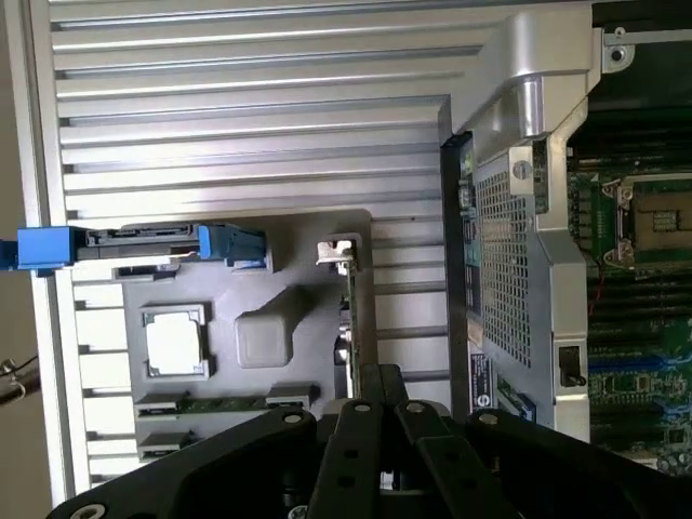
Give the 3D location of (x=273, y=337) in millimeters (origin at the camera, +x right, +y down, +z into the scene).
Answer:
(-38, 39, 226)

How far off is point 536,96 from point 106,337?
14.96 inches

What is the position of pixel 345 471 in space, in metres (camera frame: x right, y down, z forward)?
(0.000, 0.039, 0.081)

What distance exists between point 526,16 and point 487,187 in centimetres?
11.0

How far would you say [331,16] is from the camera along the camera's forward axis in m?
0.357

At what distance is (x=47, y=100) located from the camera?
36.3 cm

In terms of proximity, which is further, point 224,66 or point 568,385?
point 224,66

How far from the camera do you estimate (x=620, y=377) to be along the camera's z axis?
35.4cm

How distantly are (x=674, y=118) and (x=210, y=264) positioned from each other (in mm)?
399

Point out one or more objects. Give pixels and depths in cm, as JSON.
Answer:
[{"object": "cpu", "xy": [176, 342], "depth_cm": 35.3}, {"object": "open socket", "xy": [659, 222], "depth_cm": 34.2}, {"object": "grey holder", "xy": [263, 340], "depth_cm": 22.6}]

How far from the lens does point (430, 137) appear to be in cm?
35.9

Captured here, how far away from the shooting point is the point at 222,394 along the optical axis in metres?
0.369

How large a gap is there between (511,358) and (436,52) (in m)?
0.257

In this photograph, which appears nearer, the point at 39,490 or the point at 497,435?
the point at 497,435

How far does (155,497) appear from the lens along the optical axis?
7.4 cm

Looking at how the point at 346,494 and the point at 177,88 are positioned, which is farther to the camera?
the point at 177,88

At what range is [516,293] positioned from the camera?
0.244 meters

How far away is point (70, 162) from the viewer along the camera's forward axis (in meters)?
0.367
